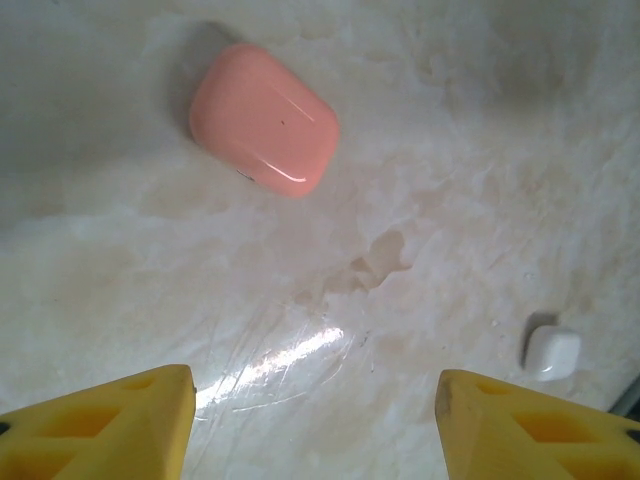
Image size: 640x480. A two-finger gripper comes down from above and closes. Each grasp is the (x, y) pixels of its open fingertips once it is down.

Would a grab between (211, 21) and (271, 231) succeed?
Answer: Yes

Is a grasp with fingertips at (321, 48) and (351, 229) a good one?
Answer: No

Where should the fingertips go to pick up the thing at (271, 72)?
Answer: [[223, 197], [297, 62]]

